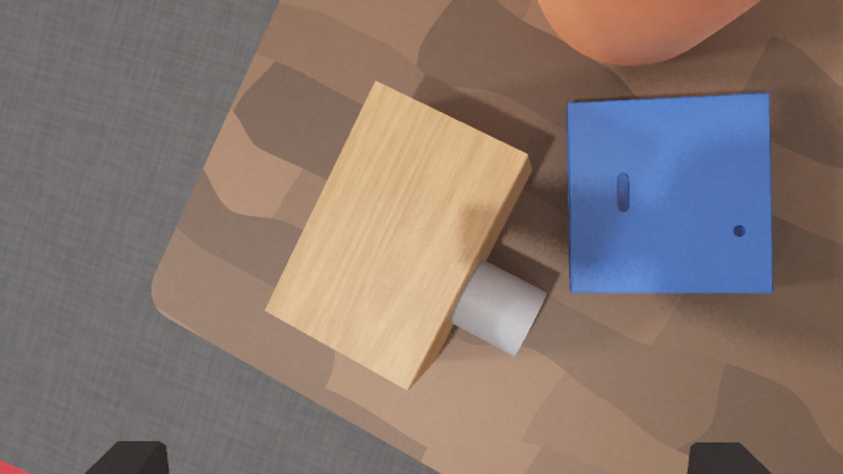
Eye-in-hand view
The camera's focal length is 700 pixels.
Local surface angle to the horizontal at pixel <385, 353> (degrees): 0
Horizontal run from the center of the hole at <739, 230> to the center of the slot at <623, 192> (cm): 4.0
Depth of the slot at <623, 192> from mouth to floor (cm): 0.5
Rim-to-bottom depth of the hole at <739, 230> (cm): 0.4
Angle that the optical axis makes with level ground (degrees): 79
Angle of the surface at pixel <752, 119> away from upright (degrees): 90
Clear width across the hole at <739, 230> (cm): 0.4
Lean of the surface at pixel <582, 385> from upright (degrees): 90
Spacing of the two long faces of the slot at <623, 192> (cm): 0.4
